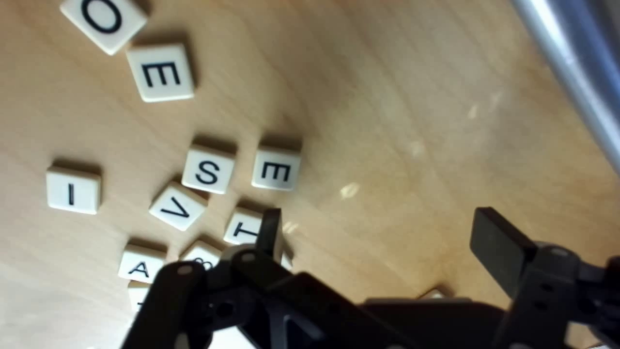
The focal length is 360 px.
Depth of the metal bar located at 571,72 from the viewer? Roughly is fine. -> 13 cm.
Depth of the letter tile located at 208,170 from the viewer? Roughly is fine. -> 14 cm.
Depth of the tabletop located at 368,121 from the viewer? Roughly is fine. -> 14 cm.
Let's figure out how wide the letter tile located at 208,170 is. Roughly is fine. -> 2 cm.
